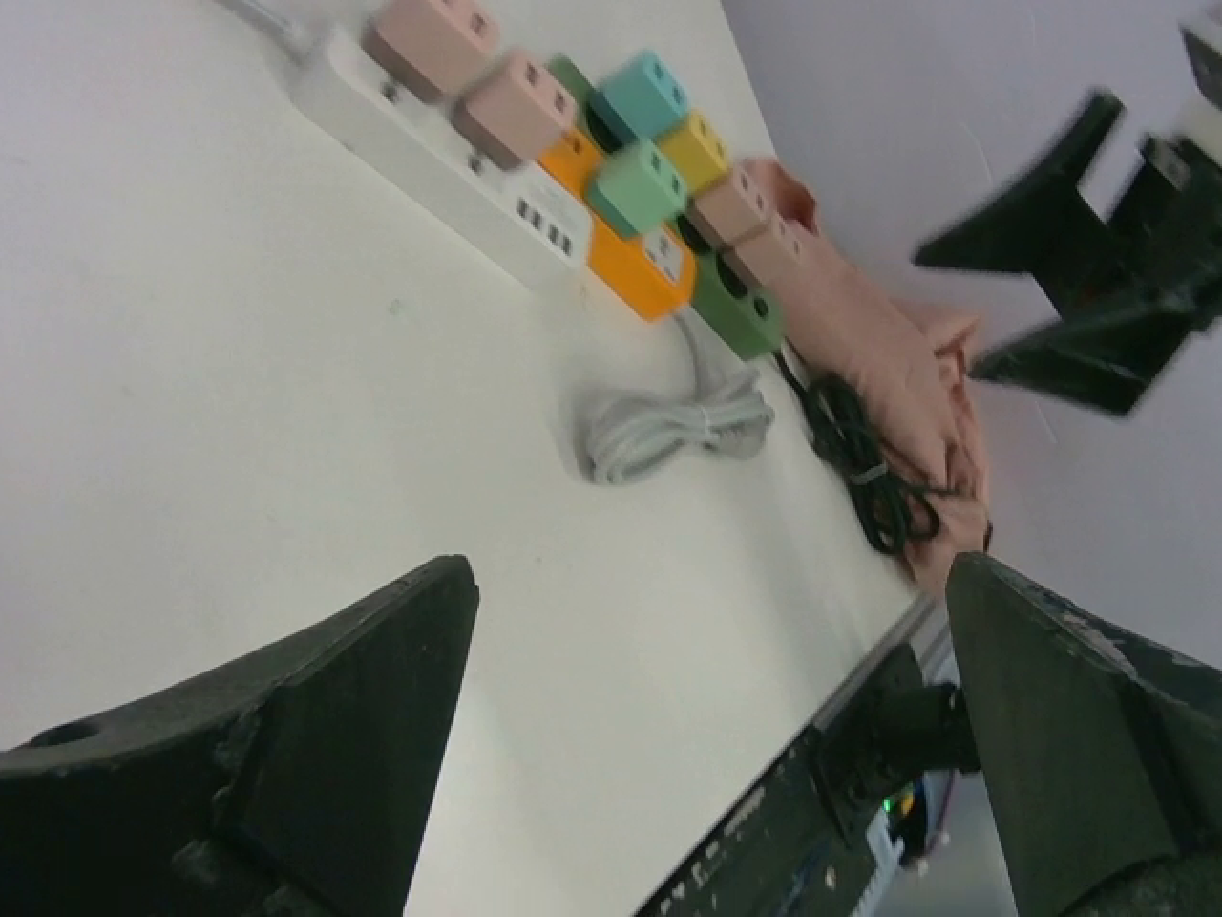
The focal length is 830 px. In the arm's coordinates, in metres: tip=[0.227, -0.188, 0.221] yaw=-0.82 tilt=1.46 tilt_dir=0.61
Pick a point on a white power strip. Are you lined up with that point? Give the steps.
White power strip: pixel (512, 211)
Where the gripper would land if lowered vertically: (203, 723)
Error right in the image ≈ 0.064 m
Error up in the image ≈ 0.258 m
Image right, in the arm's axes = (cos(yaw), sin(yaw)) = (cos(-0.82), sin(-0.82)) = (0.682, -0.731)
Image up, in the arm's axes = (-sin(yaw), cos(yaw)) = (0.731, 0.682)
Move = error right × image right + error up × image up = 0.064 × (0.682, -0.731) + 0.258 × (0.731, 0.682) = (0.232, 0.129) m
Target = tip + move = (0.227, -0.188) + (0.232, 0.129) = (0.459, -0.059) m
Length of the move = √(0.232² + 0.129²) = 0.265 m
Lined up (within 0.02 m)? 0.265 ≥ 0.02, so no
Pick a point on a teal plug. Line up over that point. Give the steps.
Teal plug: pixel (636, 195)
Where the gripper would land if lowered vertically: (203, 723)
Error right in the image ≈ 0.122 m
Error up in the image ≈ 0.296 m
Image right, in the arm's axes = (cos(yaw), sin(yaw)) = (cos(-0.82), sin(-0.82)) = (0.682, -0.731)
Image up, in the arm's axes = (-sin(yaw), cos(yaw)) = (0.731, 0.682)
Move = error right × image right + error up × image up = 0.122 × (0.682, -0.731) + 0.296 × (0.731, 0.682) = (0.300, 0.113) m
Target = tip + move = (0.227, -0.188) + (0.300, 0.113) = (0.527, -0.075) m
Length of the move = √(0.300² + 0.113²) = 0.321 m
Lined up before the move (within 0.02 m)? 0.321 ≥ 0.02, so no
